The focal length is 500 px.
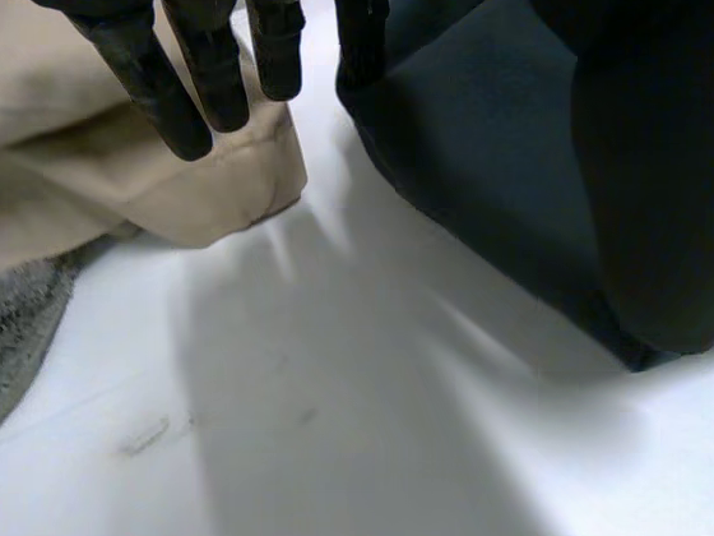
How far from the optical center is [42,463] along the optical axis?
166mm

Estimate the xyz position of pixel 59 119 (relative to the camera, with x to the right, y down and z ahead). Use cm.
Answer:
(-11.1, -5.5, 19.0)

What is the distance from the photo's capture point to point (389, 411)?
0.468 ft

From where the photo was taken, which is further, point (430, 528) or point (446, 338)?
point (446, 338)

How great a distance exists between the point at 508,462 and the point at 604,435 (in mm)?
25

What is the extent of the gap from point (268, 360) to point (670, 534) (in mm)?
120

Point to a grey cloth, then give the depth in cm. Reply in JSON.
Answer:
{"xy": [5, 332], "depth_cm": 19.3}

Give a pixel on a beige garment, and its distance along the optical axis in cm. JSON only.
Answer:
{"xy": [94, 181], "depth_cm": 21.1}

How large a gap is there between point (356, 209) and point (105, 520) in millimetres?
141

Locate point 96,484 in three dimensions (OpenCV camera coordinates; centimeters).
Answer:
(-8.0, 6.6, 15.4)

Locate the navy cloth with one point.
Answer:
(477, 128)

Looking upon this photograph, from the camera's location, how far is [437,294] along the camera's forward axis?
0.169 metres

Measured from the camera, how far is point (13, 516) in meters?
0.154

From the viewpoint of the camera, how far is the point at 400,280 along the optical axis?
178 mm

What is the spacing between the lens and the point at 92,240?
0.250m

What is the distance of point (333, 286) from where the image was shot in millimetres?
186

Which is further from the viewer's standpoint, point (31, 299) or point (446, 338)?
point (31, 299)

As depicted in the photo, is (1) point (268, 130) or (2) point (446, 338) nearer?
(2) point (446, 338)

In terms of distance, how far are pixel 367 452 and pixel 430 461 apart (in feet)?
0.057

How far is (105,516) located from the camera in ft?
0.478
